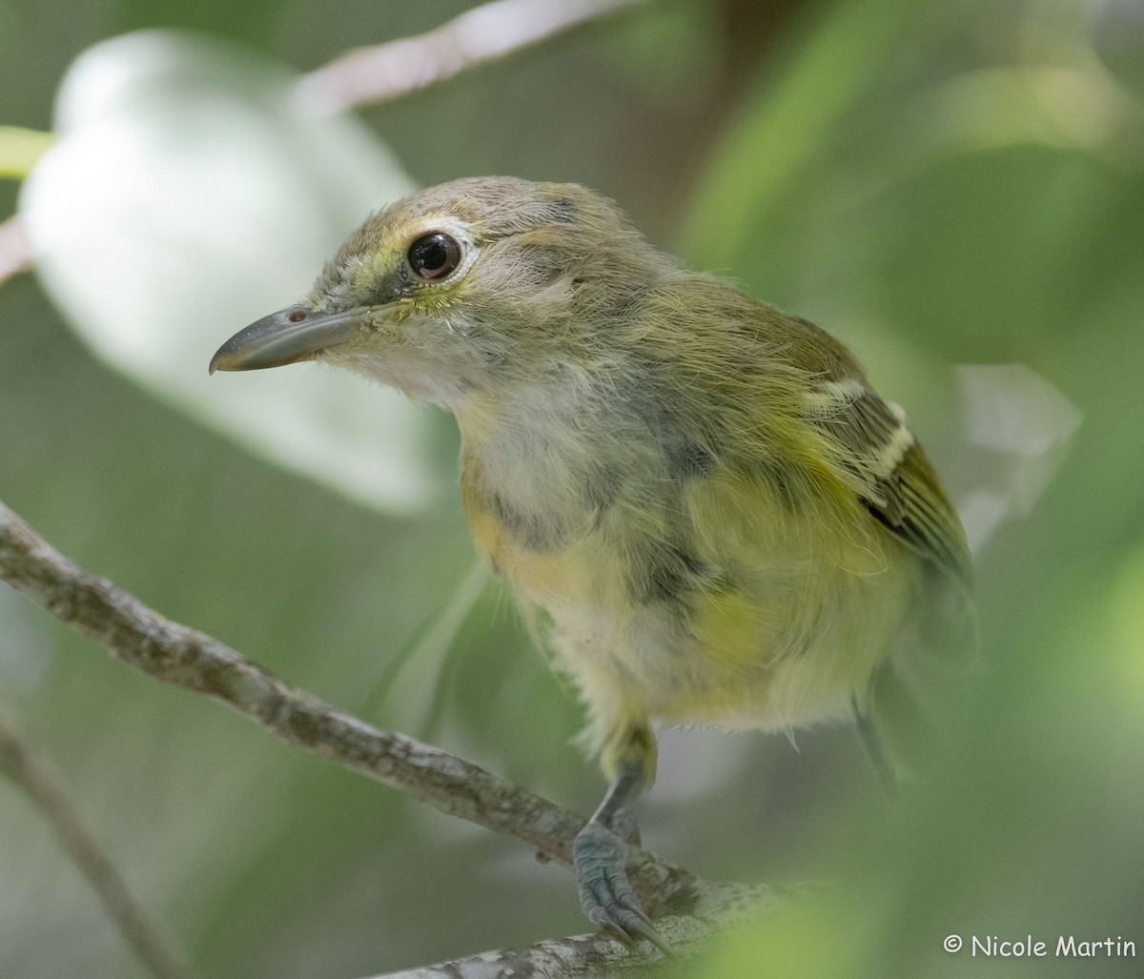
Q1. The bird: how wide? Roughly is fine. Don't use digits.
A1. forty-two millimetres

